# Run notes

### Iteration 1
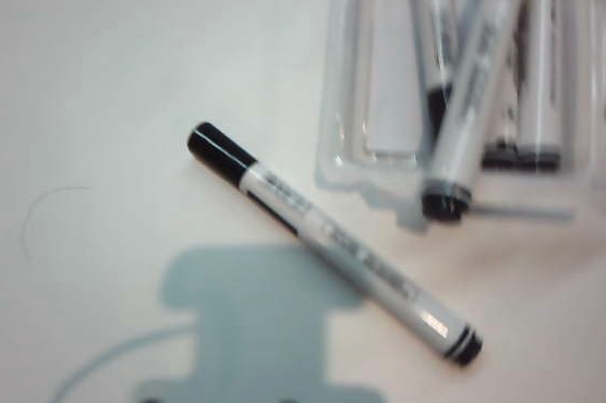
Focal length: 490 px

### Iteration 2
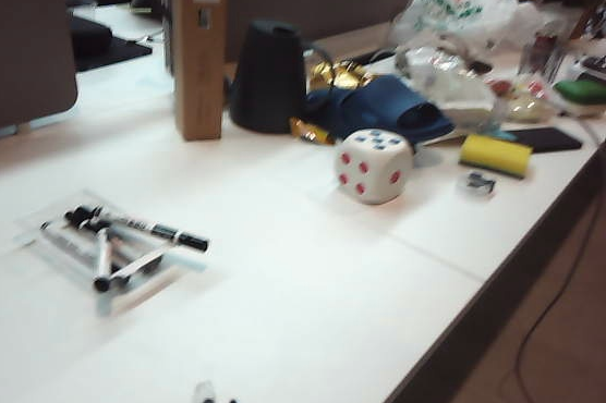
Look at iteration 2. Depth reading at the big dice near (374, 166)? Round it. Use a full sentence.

Seen from the camera, the big dice near (374, 166) lies at a depth of 67 cm.

